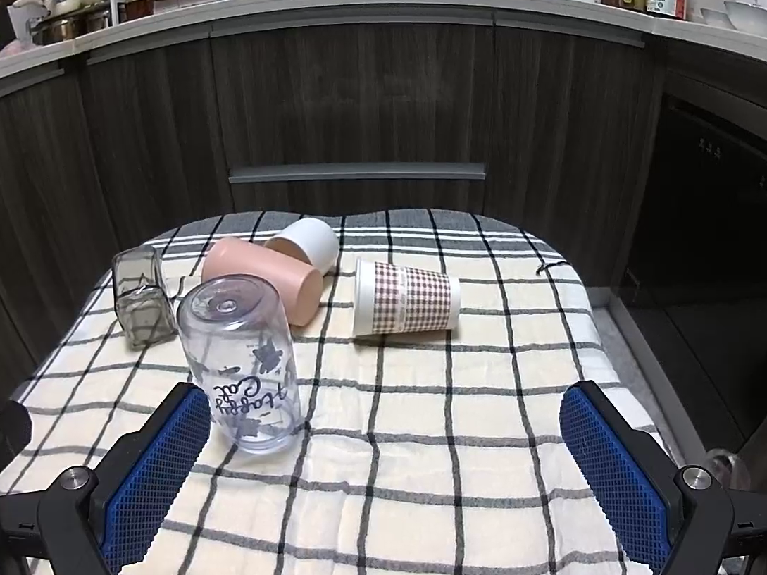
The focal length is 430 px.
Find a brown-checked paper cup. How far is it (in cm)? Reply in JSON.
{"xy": [406, 299], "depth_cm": 37.4}
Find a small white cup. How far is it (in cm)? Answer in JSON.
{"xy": [307, 240], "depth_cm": 44.2}
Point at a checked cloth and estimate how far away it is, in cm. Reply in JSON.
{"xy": [414, 519], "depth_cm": 24.7}
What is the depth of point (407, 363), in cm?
37.5
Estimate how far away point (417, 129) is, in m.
0.903
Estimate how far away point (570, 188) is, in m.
0.963
